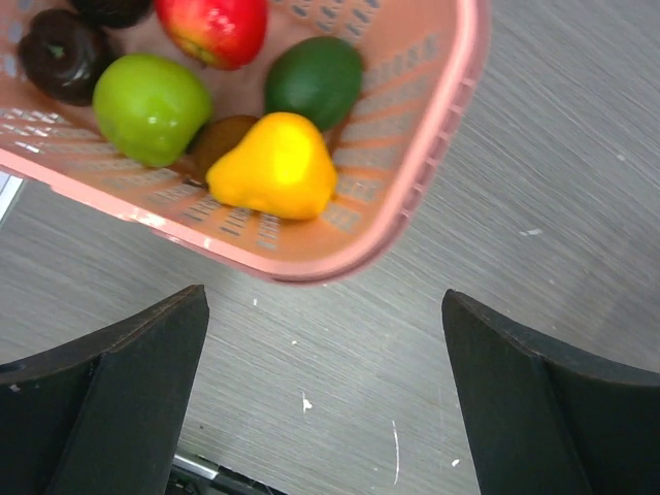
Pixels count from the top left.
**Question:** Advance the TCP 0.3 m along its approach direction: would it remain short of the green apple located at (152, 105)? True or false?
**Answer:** False

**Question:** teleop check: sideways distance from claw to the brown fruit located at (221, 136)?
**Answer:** About 8 cm to the left, I think.

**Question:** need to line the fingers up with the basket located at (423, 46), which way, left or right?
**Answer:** Right, judging by the image.

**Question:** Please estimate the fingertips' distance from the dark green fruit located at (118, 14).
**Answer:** The fingertips are 28 cm from the dark green fruit located at (118, 14).

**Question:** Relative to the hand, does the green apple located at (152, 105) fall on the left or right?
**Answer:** The answer is left.

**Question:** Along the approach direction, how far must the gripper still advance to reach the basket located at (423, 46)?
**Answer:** 16 cm from the fingertips.

